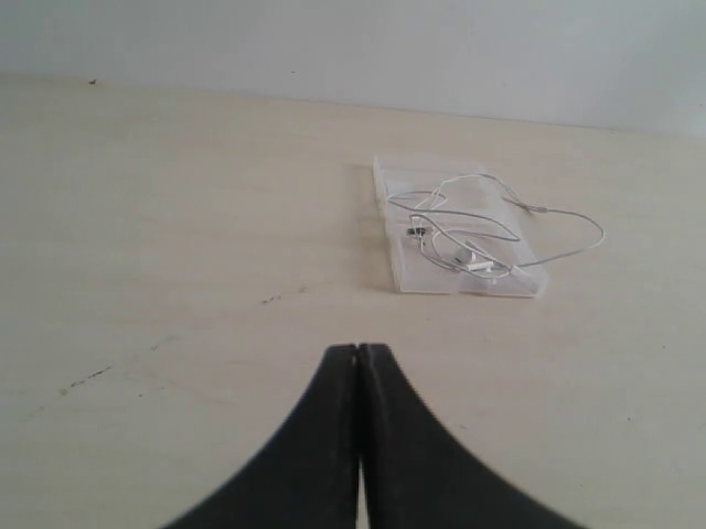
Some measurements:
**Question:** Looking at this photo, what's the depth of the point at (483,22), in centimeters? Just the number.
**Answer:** 60.9

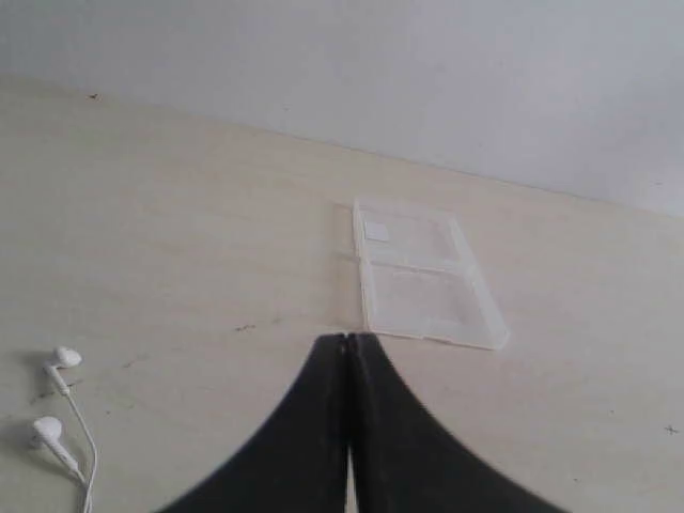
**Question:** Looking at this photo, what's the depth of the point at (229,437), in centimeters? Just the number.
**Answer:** 30.4

